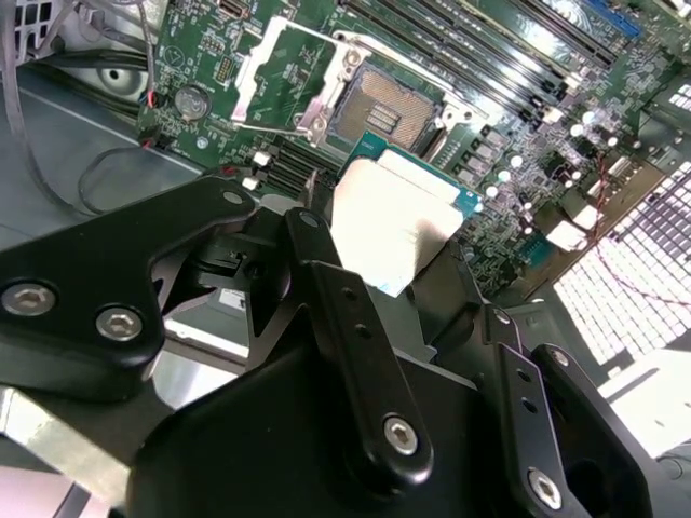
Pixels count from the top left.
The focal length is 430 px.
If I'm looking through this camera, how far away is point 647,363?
Estimated at 214 mm.
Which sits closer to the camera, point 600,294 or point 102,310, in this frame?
Point 102,310 is nearer the lens.
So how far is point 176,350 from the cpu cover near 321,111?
Around 169 mm.
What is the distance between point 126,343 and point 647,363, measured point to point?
Best guess: 243 mm.
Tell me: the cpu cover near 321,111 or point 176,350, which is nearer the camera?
Point 176,350 is closer to the camera.
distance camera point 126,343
61 mm.
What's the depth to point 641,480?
Point 641,480 sits about 82 mm away.
